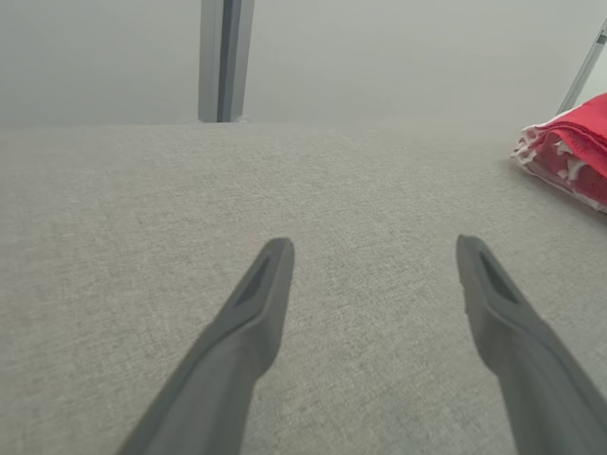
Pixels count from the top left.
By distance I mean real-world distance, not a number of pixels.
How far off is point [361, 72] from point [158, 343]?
About 66.8cm.
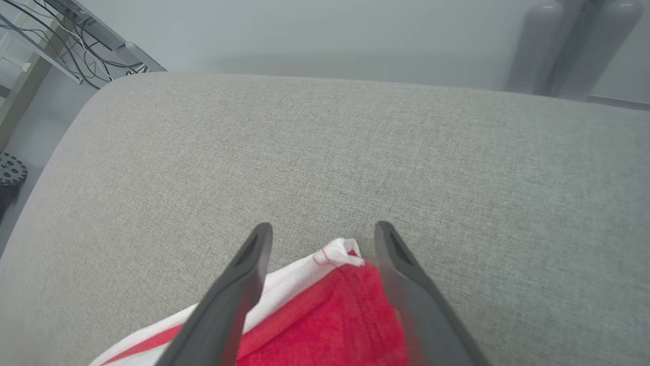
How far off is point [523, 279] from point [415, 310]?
About 8.4cm.
